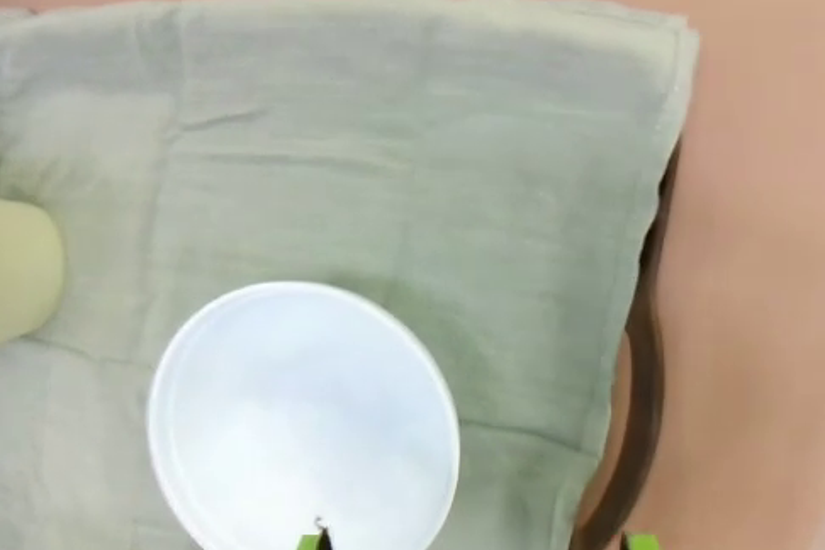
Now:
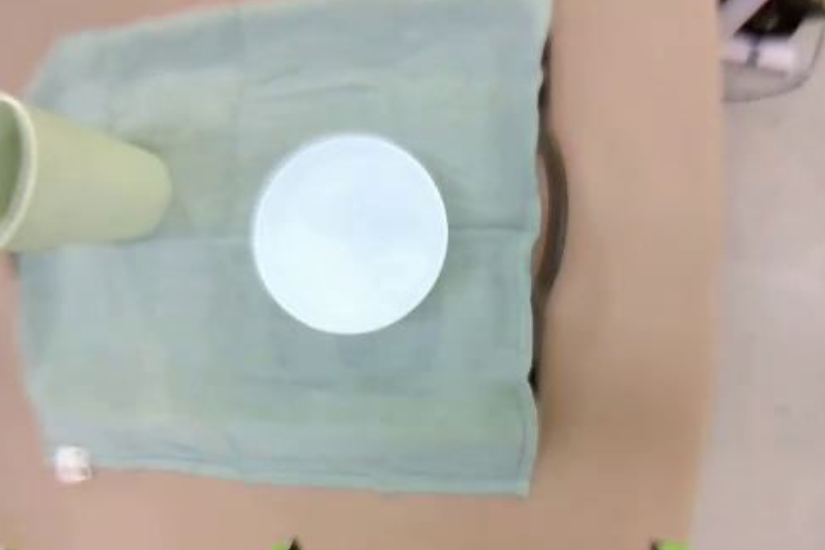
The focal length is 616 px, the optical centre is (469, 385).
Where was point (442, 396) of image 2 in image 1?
out of view
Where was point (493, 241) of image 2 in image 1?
[524, 455]
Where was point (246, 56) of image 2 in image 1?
[184, 84]
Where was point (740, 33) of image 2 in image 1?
hidden
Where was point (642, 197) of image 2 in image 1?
[754, 413]
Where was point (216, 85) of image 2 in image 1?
[136, 123]
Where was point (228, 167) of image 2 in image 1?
[139, 258]
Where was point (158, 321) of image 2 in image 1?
[45, 452]
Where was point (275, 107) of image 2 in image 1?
[216, 175]
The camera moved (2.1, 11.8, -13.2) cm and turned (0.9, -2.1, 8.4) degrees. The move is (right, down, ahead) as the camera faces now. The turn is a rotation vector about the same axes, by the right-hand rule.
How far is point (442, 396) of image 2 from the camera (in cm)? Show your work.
In image 1: out of view, so can't triangulate
Estimated depth ~ 39.5 cm
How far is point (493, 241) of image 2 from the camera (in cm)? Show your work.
In image 1: (524, 455)
Lens distortion: small
With the camera's turn undone = (524, 455) rotated by (-0.9, 2.1, -8.4) degrees = (557, 455)
Shift in y = 455 - 241 = 214 px
Pixels from centre = 455 - 385 = 70 px
Depth = (focal length * move down - pixels from centre * move ahead) / shift = (616 * 11.8 - 70 * (-13.2)) / 214 = (7268.8 - (-924)) / 214 = 8192.8 / 214 = 38.3 cm
